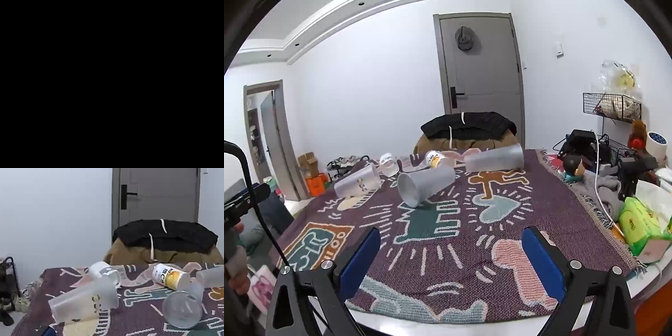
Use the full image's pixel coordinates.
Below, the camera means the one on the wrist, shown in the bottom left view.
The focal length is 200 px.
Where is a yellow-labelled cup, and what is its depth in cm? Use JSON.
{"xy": [168, 277], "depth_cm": 58.0}
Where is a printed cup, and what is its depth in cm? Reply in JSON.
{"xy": [84, 302], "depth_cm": 42.5}
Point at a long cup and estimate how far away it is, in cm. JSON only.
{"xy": [223, 274], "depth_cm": 60.7}
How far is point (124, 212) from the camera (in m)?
1.830
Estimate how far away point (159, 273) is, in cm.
60.7
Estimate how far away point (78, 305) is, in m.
0.422
